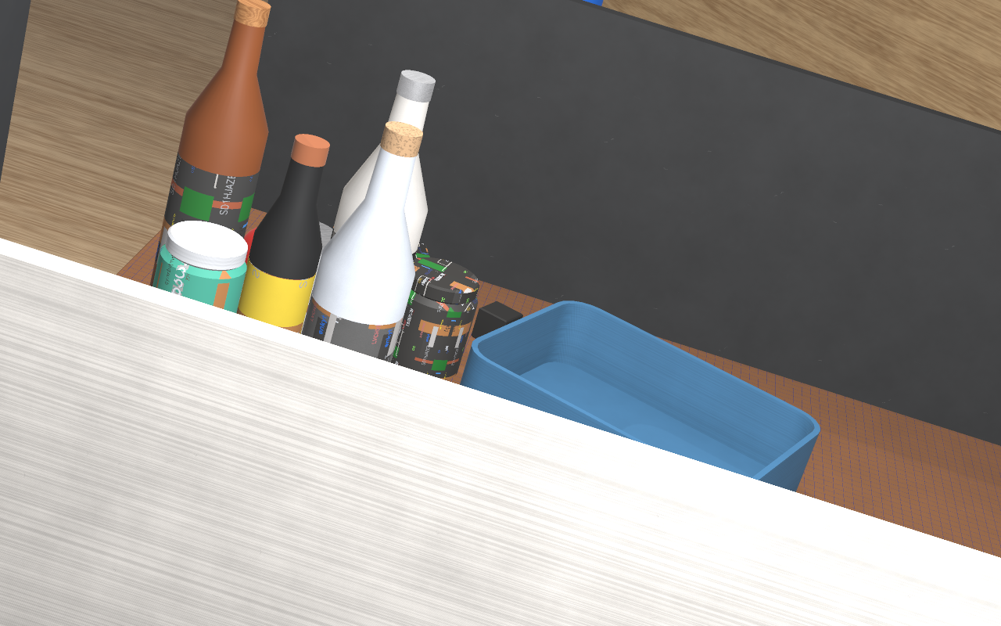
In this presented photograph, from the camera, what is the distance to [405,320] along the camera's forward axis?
1620mm

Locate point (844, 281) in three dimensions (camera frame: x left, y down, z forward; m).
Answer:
(-0.400, -0.037, 2.028)

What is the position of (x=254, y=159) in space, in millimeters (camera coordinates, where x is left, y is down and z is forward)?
(223, -139, 1577)

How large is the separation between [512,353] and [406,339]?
0.360 ft

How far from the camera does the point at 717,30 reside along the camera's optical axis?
5683 mm

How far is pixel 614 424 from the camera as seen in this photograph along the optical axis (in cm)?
166.7

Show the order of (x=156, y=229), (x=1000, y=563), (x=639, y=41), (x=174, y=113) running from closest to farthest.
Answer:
(x=1000, y=563), (x=639, y=41), (x=156, y=229), (x=174, y=113)

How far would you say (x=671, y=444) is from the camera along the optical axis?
65.48 inches

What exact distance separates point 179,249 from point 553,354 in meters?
0.48

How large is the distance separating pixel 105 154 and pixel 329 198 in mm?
1754

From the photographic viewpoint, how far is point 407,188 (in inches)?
53.28

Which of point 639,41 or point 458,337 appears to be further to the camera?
point 639,41

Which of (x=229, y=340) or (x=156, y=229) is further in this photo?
(x=156, y=229)

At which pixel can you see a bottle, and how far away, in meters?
(223,136), 1.550 meters

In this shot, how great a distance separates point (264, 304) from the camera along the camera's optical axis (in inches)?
58.98

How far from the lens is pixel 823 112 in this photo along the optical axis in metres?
1.96

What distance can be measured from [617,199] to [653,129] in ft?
0.31

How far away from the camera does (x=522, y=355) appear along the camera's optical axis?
5.550 ft
